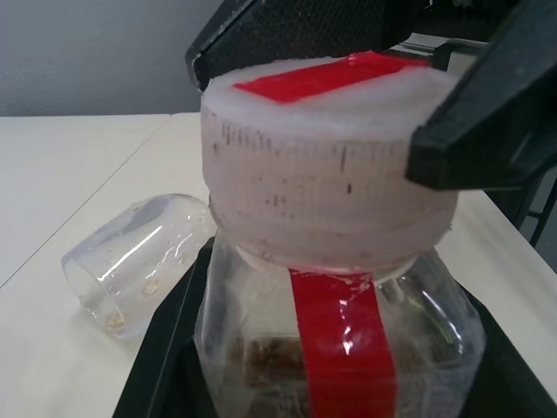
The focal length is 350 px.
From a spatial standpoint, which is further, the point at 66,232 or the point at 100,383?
the point at 66,232

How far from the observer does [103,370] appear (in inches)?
7.69

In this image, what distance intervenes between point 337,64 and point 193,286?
52 mm

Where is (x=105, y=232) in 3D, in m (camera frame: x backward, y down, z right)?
(-0.202, 0.012, -0.102)

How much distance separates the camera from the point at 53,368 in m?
0.196

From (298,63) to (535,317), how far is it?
0.257m

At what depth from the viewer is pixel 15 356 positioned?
20.3 centimetres

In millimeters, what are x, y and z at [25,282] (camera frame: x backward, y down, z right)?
(-253, 52, -188)

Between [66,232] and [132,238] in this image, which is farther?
[66,232]

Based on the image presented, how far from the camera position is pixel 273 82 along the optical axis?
6.2cm

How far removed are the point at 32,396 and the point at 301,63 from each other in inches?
8.72

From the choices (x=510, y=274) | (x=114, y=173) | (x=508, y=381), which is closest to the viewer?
(x=508, y=381)

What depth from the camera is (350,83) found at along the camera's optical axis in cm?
6.4

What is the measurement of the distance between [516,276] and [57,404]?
1.026 ft

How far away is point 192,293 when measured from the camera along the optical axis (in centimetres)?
6.9

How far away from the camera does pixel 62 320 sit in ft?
0.732

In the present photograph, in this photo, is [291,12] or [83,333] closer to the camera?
[291,12]

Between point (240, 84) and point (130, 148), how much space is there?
442 mm

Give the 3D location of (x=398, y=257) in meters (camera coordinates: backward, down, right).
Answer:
(-0.064, 0.008, 0.022)

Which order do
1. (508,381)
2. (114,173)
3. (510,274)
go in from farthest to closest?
1. (114,173)
2. (510,274)
3. (508,381)

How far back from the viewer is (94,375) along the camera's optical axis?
0.632ft

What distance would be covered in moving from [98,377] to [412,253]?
0.652ft

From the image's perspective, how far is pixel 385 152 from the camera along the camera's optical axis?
0.064 meters
